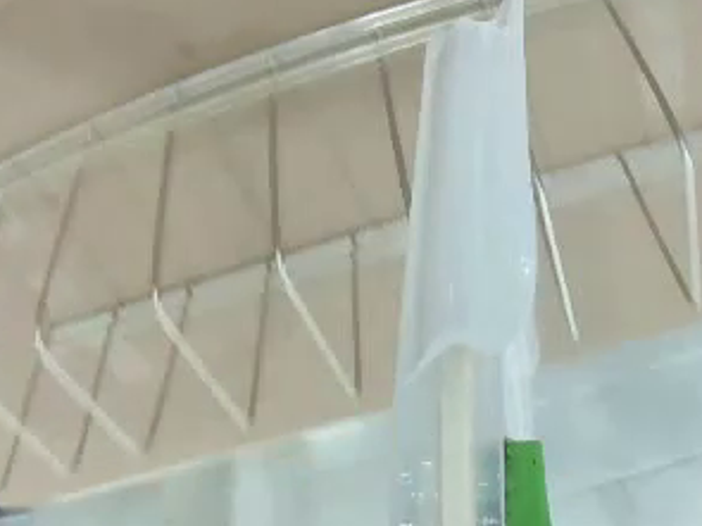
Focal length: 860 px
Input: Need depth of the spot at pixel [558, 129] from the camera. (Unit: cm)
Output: 32.0cm.
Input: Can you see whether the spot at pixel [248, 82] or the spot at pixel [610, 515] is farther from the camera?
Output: The spot at pixel [610, 515].
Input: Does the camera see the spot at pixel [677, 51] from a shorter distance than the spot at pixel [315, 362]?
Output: Yes.
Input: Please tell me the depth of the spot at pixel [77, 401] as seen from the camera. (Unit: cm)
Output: 42.0cm.
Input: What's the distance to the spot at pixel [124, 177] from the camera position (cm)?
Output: 32.9cm.
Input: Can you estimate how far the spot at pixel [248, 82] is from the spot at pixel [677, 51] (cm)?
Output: 15.5cm.
